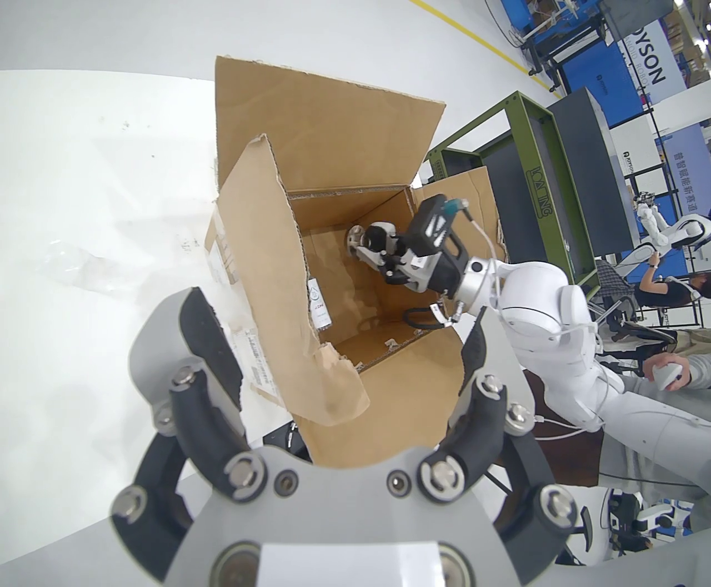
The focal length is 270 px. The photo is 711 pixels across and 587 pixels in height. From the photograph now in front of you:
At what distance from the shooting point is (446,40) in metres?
2.22

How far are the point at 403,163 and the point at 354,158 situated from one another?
101 mm

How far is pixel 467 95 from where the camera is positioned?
225.7cm

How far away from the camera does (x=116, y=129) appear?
1.164 ft

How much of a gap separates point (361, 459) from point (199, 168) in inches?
18.66

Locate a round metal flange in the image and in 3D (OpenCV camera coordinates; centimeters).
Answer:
(355, 238), at (1.5, -9.3, 42.9)

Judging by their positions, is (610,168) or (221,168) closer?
(221,168)

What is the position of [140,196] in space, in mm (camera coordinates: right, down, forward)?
(-295, -142, 364)

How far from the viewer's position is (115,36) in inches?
33.71

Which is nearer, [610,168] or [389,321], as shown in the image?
[389,321]

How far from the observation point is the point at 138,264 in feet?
1.16

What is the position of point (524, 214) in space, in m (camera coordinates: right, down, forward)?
(0.818, -0.376, 1.193)

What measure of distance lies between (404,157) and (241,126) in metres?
0.24

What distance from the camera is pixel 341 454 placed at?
0.916 feet

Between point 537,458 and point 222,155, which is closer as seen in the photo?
point 537,458

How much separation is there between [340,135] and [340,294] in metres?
0.29

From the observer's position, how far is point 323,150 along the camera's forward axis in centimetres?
29.4

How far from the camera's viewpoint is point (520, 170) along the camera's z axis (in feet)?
3.84
